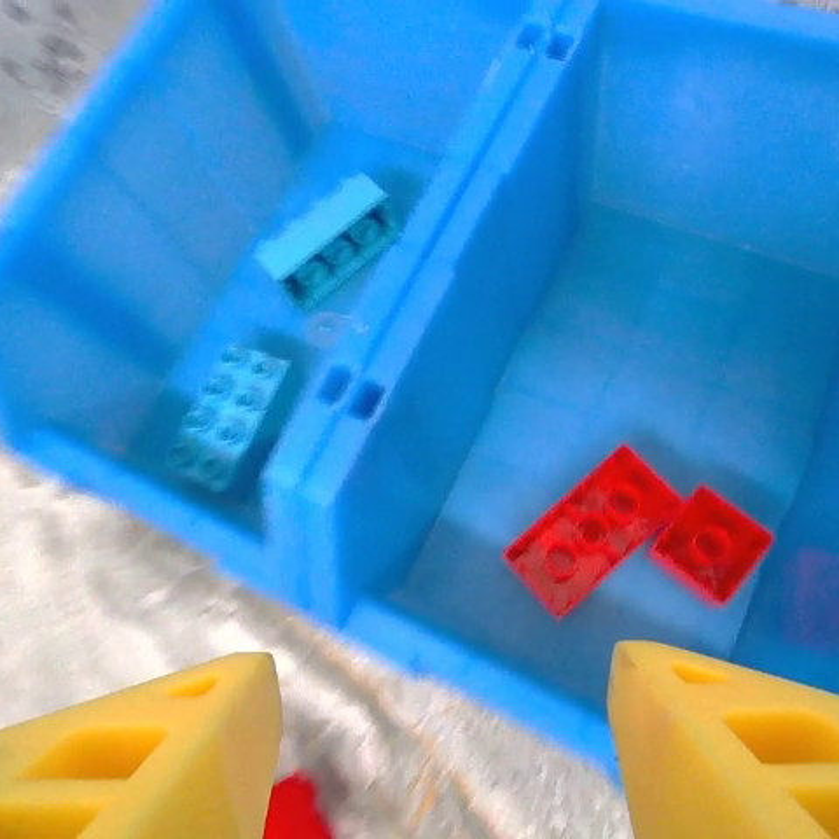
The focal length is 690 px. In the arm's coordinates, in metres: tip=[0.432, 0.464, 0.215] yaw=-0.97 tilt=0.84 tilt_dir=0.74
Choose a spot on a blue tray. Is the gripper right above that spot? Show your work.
Blue tray: pixel (696, 240)
Where the gripper would land: (508, 689)
Gap right in the image ≈ 0.094 m
Gap up in the image ≈ 0.189 m
Image right, in the arm's axes = (cos(yaw), sin(yaw)) = (cos(-0.97), sin(-0.97)) = (0.565, -0.825)
Image up, in the arm's axes = (-sin(yaw), cos(yaw)) = (0.825, 0.565)
Move = gap right * image right + gap up * image up = 0.094 * (0.565, -0.825) + 0.189 * (0.825, 0.565) = (0.209, 0.029) m
Target = tip + move = (0.432, 0.464) + (0.209, 0.029) = (0.641, 0.493) m
Length of the move = sqrt(0.209^2 + 0.029^2) = 0.211 m
Lined up (within 0.02 m)? 0.211 >= 0.02, so no
